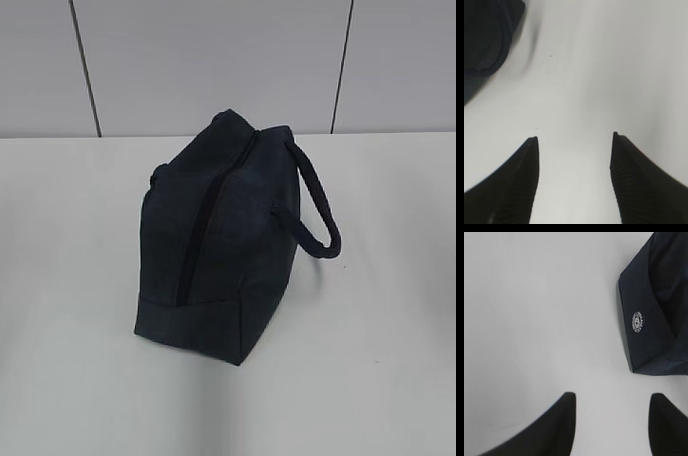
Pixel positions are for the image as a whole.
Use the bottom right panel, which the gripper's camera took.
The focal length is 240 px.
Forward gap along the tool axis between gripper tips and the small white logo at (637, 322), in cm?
27
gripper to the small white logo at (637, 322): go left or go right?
right
